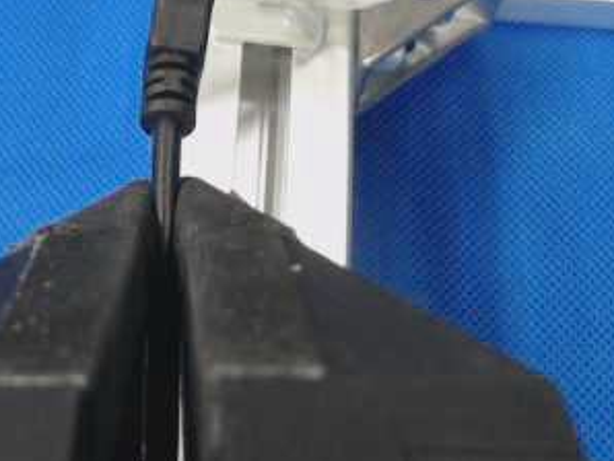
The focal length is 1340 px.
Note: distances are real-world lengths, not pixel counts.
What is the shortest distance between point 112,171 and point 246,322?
13.5 centimetres

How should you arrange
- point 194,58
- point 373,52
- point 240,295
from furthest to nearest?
1. point 373,52
2. point 194,58
3. point 240,295

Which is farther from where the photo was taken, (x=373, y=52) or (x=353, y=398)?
(x=373, y=52)

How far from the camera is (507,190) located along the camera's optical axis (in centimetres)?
23.3

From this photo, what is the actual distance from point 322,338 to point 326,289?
0.48 inches

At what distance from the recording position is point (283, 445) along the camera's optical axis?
0.079 metres

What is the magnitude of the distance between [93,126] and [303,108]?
44mm

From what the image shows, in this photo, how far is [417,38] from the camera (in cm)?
22.5

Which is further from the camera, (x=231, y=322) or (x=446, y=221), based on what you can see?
(x=446, y=221)

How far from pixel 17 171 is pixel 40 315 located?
5.29 inches

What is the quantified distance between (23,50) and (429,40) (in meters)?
0.073

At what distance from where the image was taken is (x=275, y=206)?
0.210 meters

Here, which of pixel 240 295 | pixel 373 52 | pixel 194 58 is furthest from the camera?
pixel 373 52

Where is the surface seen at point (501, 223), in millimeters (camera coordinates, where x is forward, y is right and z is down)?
(230, 33, -1)

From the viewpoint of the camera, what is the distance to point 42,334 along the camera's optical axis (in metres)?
0.094

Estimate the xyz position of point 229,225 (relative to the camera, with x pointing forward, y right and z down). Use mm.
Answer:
(128, -7, 0)

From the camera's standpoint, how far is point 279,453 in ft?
0.255

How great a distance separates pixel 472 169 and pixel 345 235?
0.041 meters

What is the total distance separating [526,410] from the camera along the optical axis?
0.083m

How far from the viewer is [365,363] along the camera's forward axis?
0.299ft

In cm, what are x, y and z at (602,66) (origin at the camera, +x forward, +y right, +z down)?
(24.5, 5.3, -2.9)

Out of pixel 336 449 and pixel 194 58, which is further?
pixel 194 58

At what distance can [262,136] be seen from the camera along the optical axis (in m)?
0.214
